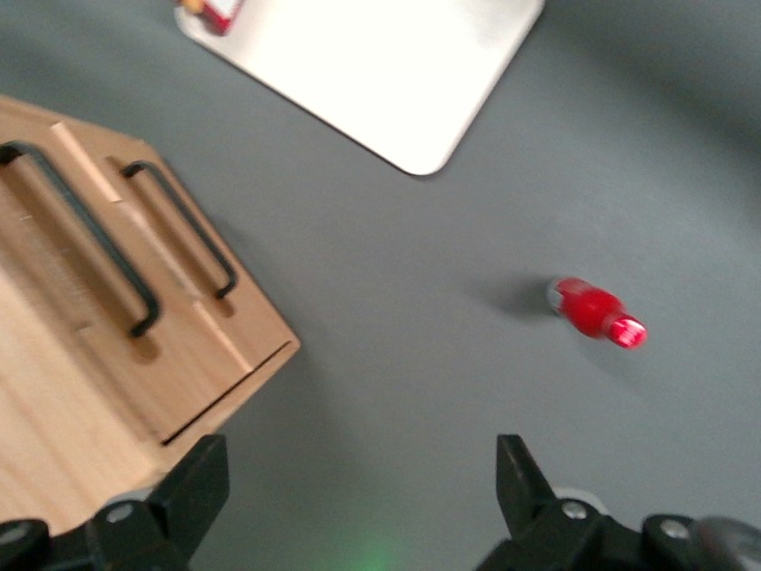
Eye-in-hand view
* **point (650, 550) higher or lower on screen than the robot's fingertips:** Lower
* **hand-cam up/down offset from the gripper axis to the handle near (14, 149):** Up by 13 centimeters
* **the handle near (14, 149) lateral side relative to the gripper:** Left
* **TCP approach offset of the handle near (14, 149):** 19 centimeters
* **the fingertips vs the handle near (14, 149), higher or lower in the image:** Lower
